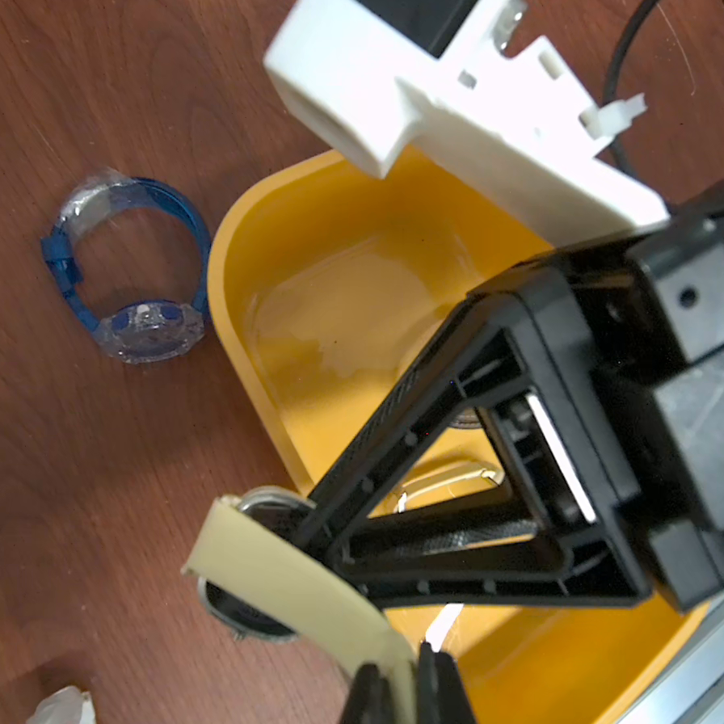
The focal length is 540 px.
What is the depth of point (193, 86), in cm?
28.3
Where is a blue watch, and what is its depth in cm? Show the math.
Position in the image: (157, 328)
Opposite edges: (76, 190), (199, 340)
Apparent span = √((199 − 76)² + (340 − 190)²) = 194 px
True span ≈ 8.0 cm
Depth = focal length × true span / apparent span = 540 × 8.0 / 194 = 22.3 cm
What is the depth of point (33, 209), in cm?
24.7
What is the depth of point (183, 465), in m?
0.244
